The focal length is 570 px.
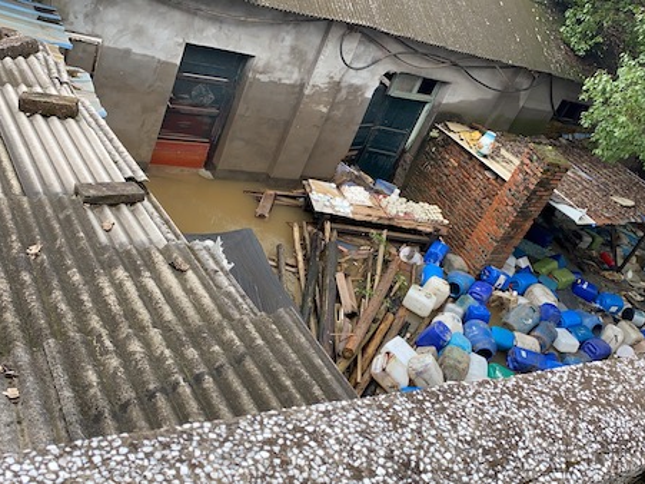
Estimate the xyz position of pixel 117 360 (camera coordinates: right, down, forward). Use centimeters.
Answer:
(-103, 60, 293)

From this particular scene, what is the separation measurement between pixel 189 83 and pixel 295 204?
119 inches

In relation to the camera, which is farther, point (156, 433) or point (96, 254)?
point (96, 254)

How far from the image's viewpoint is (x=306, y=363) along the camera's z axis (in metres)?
3.38

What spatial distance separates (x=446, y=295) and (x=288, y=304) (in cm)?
357

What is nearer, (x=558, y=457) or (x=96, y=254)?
(x=558, y=457)

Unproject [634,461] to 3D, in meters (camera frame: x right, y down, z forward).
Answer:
(1.42, 1.00, 2.52)

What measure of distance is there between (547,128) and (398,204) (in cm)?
534

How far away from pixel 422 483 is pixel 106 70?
8.99m

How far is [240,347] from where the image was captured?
3.28 m

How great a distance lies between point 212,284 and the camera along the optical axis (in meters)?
3.96

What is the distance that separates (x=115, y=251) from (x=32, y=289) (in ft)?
2.35

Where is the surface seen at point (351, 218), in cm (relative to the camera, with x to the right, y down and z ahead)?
(54, -44, 1053)

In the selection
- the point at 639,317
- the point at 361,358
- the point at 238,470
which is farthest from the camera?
the point at 639,317

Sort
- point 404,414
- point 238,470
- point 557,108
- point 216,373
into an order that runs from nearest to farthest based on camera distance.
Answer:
point 238,470, point 404,414, point 216,373, point 557,108

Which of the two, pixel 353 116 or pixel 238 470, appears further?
pixel 353 116

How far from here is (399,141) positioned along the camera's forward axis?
521 inches

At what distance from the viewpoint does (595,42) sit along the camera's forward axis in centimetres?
1242

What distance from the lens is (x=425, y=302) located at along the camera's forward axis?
9322mm

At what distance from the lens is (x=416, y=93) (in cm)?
1232

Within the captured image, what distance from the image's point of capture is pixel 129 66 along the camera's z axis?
9411mm

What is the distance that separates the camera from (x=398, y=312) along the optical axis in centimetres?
938

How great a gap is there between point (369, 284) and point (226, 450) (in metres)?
7.97
